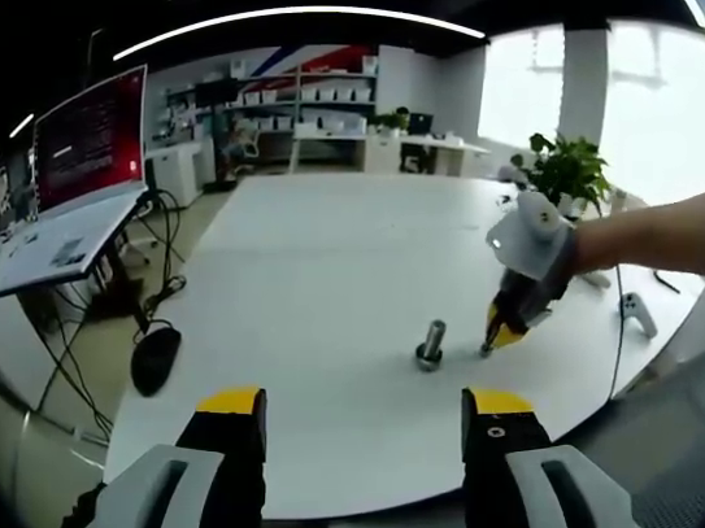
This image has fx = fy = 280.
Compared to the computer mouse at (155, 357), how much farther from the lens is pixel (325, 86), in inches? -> 168 in
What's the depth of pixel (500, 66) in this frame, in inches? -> 115 in
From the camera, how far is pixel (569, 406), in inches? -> 10 in
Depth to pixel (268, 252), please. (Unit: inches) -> 22 in
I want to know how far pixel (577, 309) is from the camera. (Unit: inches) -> 16 in
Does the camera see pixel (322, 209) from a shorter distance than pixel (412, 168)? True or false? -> True
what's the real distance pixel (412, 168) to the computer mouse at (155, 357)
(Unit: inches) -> 145 in
